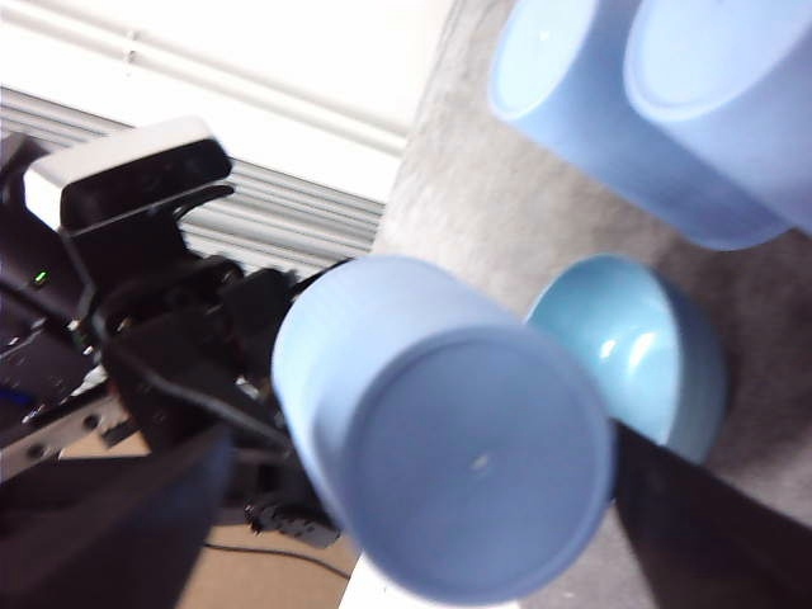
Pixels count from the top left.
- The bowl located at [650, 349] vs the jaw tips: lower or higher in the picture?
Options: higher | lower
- higher
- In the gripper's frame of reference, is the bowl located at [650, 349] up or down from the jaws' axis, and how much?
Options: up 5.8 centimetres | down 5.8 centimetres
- down 5.8 centimetres
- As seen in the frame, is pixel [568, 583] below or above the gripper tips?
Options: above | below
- below
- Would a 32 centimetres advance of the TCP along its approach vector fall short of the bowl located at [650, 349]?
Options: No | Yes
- No
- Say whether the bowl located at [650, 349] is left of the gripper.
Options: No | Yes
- No
